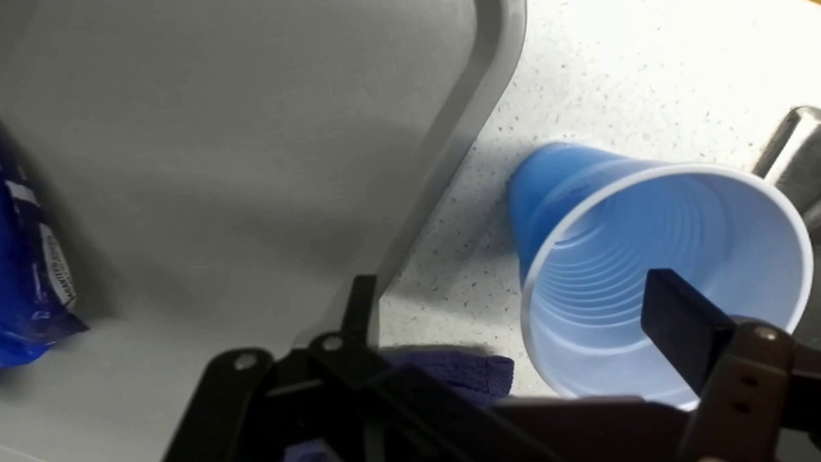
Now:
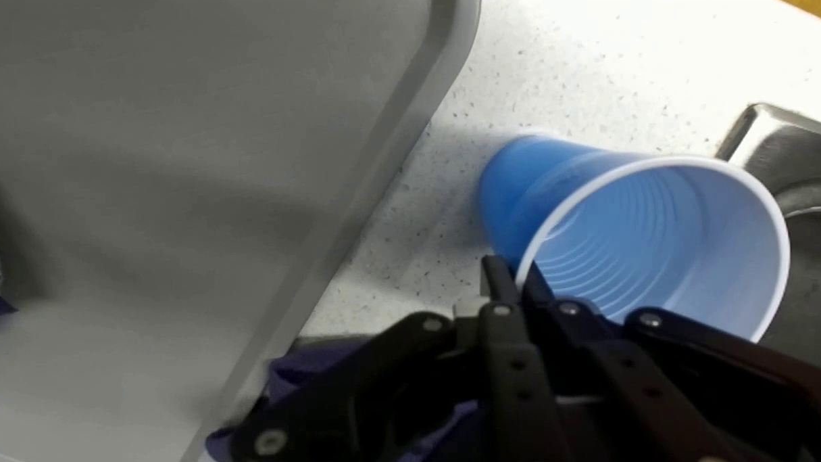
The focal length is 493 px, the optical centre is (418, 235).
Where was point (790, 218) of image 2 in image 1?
out of view
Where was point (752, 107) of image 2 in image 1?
[795, 111]
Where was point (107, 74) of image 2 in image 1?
[172, 103]
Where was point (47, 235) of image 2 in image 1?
[114, 257]
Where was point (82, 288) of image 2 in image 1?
[145, 306]
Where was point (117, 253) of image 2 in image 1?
[178, 272]
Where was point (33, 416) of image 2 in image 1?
[98, 431]
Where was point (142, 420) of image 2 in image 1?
hidden
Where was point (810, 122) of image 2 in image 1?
out of view
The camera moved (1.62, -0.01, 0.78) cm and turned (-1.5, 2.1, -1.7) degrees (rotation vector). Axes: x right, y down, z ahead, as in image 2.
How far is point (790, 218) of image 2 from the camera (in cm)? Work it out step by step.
Same point in image 1: out of view, so can't triangulate
Estimated depth ~ 27.8 cm
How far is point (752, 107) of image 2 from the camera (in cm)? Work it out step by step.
Same point in image 1: (795, 111)
Lens distortion: small
With the camera's turn undone = (795, 111) rotated by (1.5, -2.1, 1.7) degrees = (773, 112)
Shift in x = 773 - 752 = 21 px
Pixels from centre = 773 - 418 = 355 px
Depth = (focal length * move right - pixels from centre * move ahead) / shift = (493 * 1.62 - 355 * 0.78) / 21 = (798.66 - 276.9) / 21 = 521.76 / 21 = 24.8 cm
